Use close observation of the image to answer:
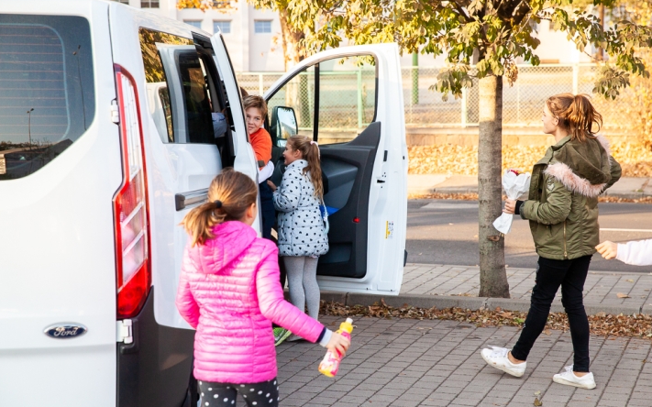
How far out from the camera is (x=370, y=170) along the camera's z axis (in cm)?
591

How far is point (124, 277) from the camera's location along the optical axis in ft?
10.3

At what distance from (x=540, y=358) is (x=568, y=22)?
2.63 meters

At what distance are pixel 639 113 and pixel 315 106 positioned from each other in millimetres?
14016

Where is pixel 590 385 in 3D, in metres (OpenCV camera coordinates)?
(1.60, 1.10, 4.84)

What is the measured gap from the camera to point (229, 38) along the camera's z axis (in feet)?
156

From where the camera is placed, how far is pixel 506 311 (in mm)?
6693

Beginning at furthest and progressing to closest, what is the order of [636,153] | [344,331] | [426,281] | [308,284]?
1. [636,153]
2. [426,281]
3. [308,284]
4. [344,331]

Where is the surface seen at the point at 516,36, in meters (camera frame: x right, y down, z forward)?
(1.52, -1.33, 6.39)

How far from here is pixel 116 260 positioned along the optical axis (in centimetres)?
310

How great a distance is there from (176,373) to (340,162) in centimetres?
298

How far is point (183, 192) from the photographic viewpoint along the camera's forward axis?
3.62 m

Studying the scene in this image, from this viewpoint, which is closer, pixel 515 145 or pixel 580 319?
pixel 580 319

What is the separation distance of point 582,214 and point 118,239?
284 centimetres

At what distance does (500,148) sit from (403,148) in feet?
4.45

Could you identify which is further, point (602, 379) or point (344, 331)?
point (602, 379)

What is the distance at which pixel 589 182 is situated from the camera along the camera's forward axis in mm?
4704

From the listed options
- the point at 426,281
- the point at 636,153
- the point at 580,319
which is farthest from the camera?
the point at 636,153

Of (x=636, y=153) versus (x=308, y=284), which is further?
(x=636, y=153)

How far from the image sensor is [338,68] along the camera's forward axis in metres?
19.9

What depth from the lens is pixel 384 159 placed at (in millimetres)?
5882

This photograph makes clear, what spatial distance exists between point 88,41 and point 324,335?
1.47 m

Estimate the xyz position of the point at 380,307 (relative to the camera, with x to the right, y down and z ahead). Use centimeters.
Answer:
(47, 91, 698)
